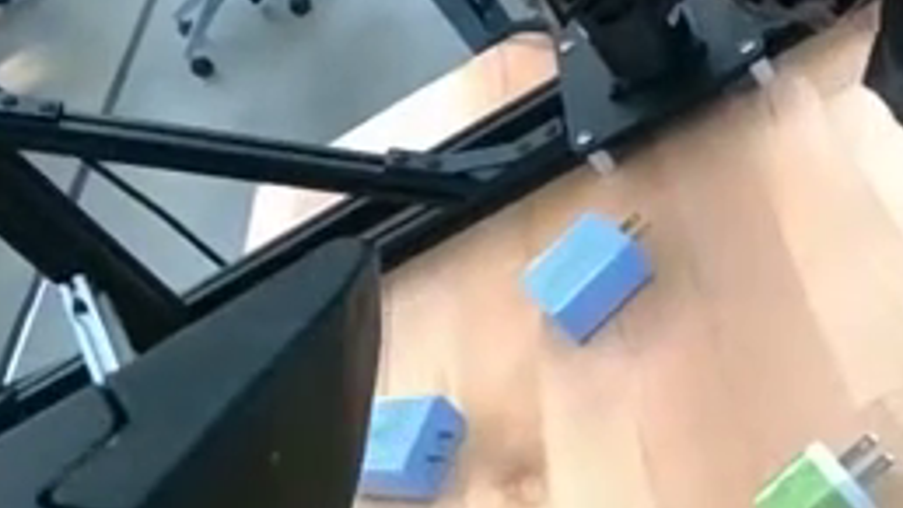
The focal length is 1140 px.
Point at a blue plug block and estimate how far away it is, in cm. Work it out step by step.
Location: (593, 271)
Endpoints: (545, 314), (632, 233)
Size in pixels = sqrt((632 - 545)^2 + (314 - 233)^2) = 119 px
Actual size: about 5.9 cm
Depth = focal length * actual size / size in pixels = 1140 * 5.9 / 119 = 56.5 cm
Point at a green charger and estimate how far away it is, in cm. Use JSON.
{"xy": [820, 506], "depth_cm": 40.6}
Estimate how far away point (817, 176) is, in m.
0.566
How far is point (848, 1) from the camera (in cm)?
32.4
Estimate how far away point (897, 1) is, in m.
0.327
